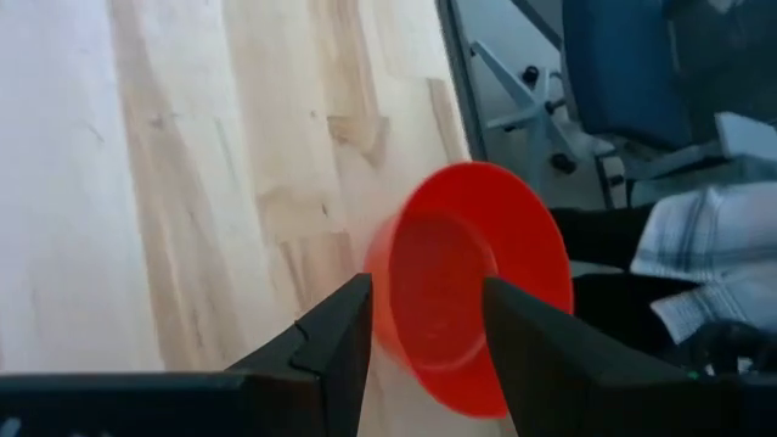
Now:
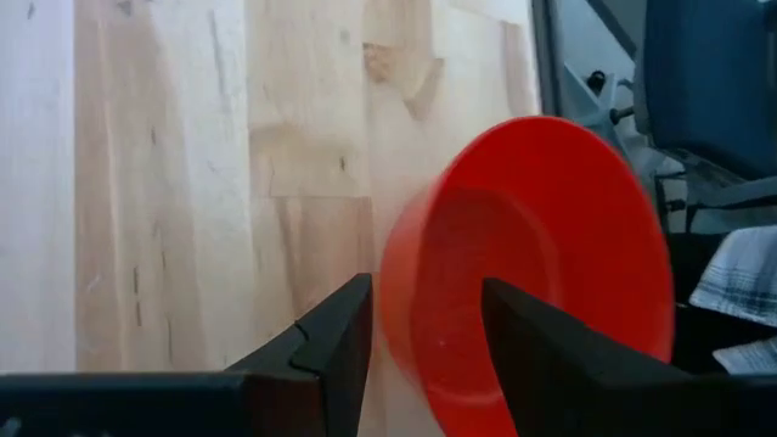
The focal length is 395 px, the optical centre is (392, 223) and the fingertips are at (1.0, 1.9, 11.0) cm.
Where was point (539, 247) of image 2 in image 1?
[477, 249]
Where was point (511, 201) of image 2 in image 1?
[451, 218]
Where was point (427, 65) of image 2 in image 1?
[376, 124]
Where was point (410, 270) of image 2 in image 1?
[385, 281]
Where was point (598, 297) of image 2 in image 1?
[523, 279]
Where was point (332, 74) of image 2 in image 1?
[307, 144]
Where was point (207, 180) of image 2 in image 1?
[231, 239]
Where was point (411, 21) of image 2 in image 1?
[360, 93]
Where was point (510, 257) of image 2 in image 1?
[456, 259]
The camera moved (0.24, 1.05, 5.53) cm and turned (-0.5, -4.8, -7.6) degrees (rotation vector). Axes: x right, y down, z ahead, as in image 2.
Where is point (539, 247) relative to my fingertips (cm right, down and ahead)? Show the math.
Same point in image 1: (477, 249)
Lens distortion: small
With the camera's turn undone = (477, 249) rotated by (0.5, 4.8, 7.6) degrees = (508, 260)
Disparity in x = 508 − 539 = -31 px
Pixels from centre = 508 − 392 = 116 px
Depth = (focal length × move right − pixels from centre × move ahead) / disparity = (395 × 0.24 − 116 × 5.53) / (-31) = (94.8 − 641.48) / (-31) = -546.68 / (-31) = 17.6 cm
Right of the camera = (x − centre x) × depth / focal length = (539 − 392) × 17.6 / 395 = 6.5 cm
Down from the camera = (y − centre y) × depth / focal length = (247 − 223) × 17.6 / 395 = 1.1 cm
Offset = (right, down, depth) − fingertips = (6.5, 1.1, 17.6) − (1.0, 1.9, 11.0) = (5.5, -0.8, 6.6) cm
Between the fingers? no
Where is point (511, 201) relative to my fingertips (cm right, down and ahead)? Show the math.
Same point in image 1: (451, 218)
Lens distortion: small
With the camera's turn undone = (451, 218) rotated by (0.5, 4.8, 7.6) degrees = (486, 225)
Disparity in x = 486 − 511 = -25 px
Pixels from centre = 486 − 392 = 94 px
Depth = (focal length × move right − pixels from centre × move ahead) / disparity = (395 × 0.24 − 94 × 5.53) / (-25) = (94.8 − 519.82) / (-25) = -425.02 / (-25) = 17.0 cm
Right of the camera = (x − centre x) × depth / focal length = (511 − 392) × 17.0 / 395 = 5.1 cm
Down from the camera = (y − centre y) × depth / focal length = (201 − 223) × 17.0 / 395 = -0.9 cm
Offset = (right, down, depth) − fingertips = (5.1, -0.9, 17.0) − (1.0, 1.9, 11.0) = (4.1, -2.8, 6.0) cm
Between the fingers? no
